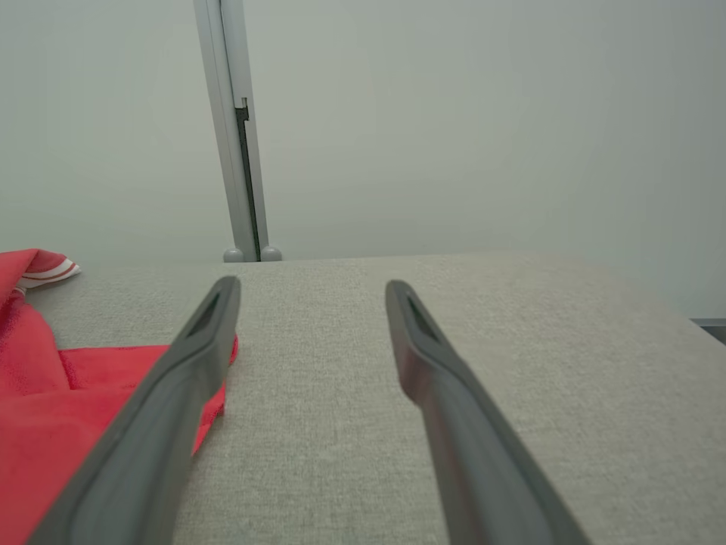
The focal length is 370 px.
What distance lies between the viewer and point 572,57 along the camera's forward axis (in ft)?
1.873

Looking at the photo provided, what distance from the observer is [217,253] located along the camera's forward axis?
665mm

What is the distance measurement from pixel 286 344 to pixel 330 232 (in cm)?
42.9

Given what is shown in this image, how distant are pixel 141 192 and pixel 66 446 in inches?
21.84

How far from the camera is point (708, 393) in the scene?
24.7cm

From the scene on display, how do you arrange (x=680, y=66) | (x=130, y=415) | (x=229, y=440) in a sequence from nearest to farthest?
1. (x=130, y=415)
2. (x=229, y=440)
3. (x=680, y=66)

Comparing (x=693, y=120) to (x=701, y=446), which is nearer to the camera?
(x=701, y=446)

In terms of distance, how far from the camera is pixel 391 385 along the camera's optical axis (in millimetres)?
235

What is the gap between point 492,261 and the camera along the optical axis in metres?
0.397

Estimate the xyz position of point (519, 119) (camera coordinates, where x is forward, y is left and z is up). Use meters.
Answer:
(0.607, -0.245, 0.242)

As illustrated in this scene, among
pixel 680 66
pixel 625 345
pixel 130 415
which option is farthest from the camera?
pixel 680 66

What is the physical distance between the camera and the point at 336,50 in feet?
1.743

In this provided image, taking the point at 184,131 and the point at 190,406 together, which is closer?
the point at 190,406

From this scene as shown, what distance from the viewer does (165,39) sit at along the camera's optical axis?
1.623ft

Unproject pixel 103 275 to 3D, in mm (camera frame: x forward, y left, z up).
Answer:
(356, 273, -4)

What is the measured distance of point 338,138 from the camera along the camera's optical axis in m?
0.592

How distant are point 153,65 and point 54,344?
1.531 feet

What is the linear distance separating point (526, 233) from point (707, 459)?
0.544m

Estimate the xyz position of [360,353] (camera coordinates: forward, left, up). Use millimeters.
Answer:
(258, 2, -56)

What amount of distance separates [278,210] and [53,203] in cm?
40.3

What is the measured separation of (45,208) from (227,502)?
692 mm

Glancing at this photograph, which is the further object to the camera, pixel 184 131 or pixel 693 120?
pixel 693 120

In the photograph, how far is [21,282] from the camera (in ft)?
1.013
